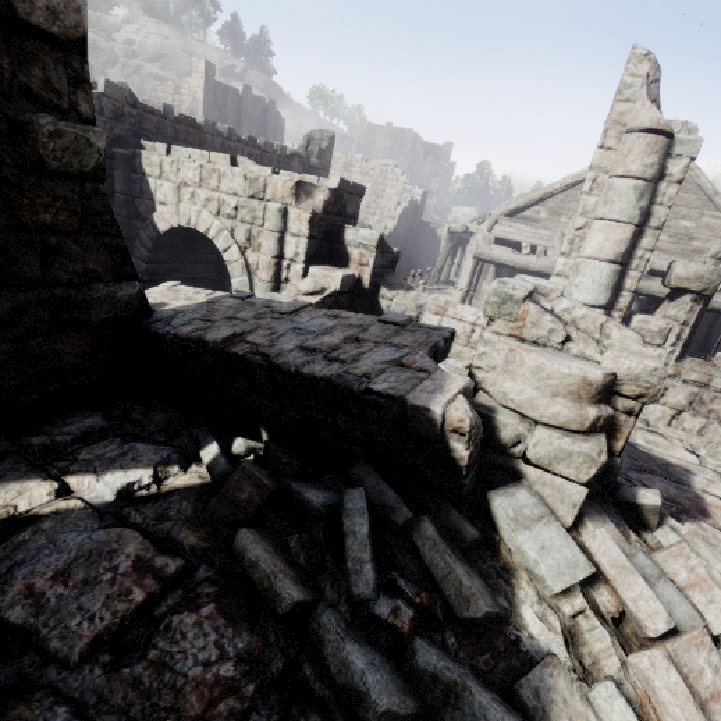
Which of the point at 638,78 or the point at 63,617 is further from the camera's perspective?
the point at 638,78

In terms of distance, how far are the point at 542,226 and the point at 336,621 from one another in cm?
1565

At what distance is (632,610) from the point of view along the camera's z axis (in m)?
2.75

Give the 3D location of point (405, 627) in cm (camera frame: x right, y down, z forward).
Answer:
(26, 154, 246)

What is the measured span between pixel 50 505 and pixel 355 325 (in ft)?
9.47

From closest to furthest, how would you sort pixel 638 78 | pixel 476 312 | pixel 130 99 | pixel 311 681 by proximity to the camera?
1. pixel 311 681
2. pixel 638 78
3. pixel 476 312
4. pixel 130 99

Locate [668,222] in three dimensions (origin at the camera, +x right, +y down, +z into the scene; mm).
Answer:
(9592, -4267, 14370)

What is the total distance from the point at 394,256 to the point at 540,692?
893cm

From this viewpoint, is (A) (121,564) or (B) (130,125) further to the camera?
(B) (130,125)

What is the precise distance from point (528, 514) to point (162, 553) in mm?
2548

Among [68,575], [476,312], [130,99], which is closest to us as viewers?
[68,575]

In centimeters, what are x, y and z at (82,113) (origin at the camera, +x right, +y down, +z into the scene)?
(-241, -213, 399)

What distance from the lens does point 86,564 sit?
2777 millimetres

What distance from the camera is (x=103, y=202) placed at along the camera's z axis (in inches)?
172

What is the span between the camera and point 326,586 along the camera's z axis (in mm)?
2702

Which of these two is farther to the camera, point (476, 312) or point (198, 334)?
point (476, 312)

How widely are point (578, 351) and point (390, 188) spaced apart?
31992 millimetres

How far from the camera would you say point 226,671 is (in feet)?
7.50

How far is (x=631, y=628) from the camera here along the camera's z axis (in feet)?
9.20

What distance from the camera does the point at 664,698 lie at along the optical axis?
241 centimetres

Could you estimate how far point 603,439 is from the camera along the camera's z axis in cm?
323

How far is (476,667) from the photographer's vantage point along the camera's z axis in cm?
236

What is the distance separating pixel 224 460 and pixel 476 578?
87.3 inches
